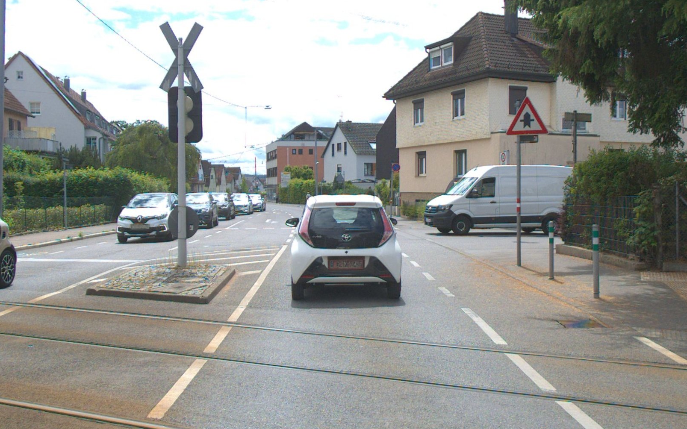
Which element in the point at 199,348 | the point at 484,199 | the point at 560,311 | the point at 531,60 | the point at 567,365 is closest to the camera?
the point at 567,365

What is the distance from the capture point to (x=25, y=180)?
36743 millimetres

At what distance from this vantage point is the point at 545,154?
34.2 metres

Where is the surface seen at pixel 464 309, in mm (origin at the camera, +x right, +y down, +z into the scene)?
(1604, 1198, 9167)

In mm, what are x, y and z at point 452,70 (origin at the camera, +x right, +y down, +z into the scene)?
(5772, -7255, 36285)

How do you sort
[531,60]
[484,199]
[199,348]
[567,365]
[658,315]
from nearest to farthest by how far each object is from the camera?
1. [567,365]
2. [199,348]
3. [658,315]
4. [484,199]
5. [531,60]

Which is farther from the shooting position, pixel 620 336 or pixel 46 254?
pixel 46 254

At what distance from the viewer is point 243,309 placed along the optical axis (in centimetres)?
937

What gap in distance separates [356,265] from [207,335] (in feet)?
8.00

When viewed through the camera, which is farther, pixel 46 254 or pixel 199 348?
pixel 46 254

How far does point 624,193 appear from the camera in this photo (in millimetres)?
12829

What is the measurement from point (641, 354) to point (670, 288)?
3.88m

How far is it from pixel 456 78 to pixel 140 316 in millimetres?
28565

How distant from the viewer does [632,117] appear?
13.3 meters

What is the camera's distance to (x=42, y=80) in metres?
62.7

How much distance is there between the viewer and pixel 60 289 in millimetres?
11214

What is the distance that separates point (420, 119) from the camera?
129ft

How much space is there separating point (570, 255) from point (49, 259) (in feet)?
40.4

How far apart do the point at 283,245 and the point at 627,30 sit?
11372 mm

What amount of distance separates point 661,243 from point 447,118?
23497 millimetres

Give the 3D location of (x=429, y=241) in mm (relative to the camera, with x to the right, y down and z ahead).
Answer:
(2846, 841, 22955)

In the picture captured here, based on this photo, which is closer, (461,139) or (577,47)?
(577,47)

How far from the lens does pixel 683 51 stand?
13.7 meters
